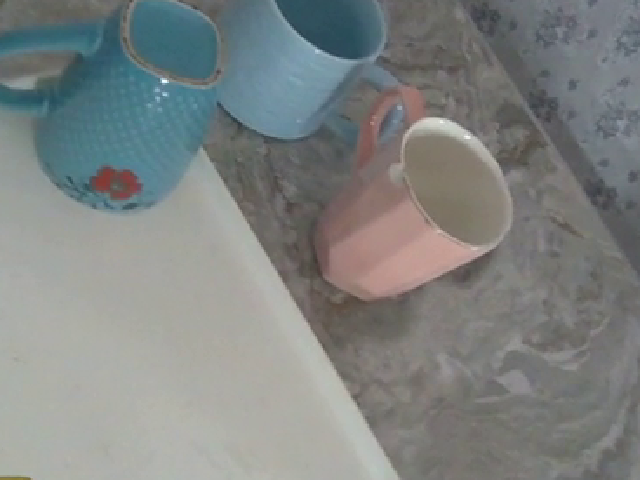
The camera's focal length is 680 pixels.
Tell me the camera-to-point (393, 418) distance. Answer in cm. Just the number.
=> 43.1
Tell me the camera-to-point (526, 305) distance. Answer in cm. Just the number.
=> 54.6
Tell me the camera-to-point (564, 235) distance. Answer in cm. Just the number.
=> 61.6
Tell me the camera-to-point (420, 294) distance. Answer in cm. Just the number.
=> 48.9
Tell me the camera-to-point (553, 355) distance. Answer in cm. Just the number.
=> 54.0
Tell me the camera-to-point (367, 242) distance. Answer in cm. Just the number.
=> 39.2
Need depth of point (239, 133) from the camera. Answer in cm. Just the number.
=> 46.2
